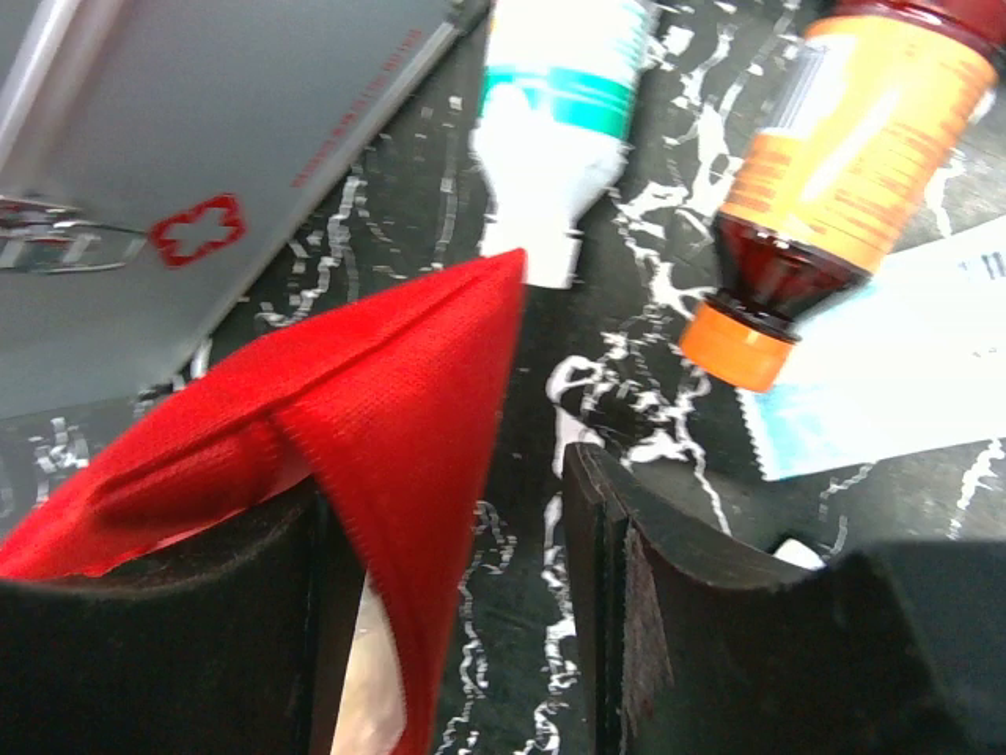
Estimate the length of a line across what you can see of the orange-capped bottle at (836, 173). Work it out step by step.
True size: about 4.0 cm
Edge pixels: (765, 127), (908, 220)
Apparent size = sqrt((908 - 765)^2 + (220 - 127)^2) = 171 px
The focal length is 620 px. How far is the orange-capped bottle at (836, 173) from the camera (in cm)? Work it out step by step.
Distance = focal length * true size / apparent size = 620 * 4.0 / 171 = 14.5 cm
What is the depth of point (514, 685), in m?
0.257
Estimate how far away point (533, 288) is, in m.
0.223
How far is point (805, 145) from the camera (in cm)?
14.3
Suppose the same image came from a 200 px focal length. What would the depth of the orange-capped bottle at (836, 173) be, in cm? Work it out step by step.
Distance = focal length * true size / apparent size = 200 * 4.0 / 171 = 4.7 cm
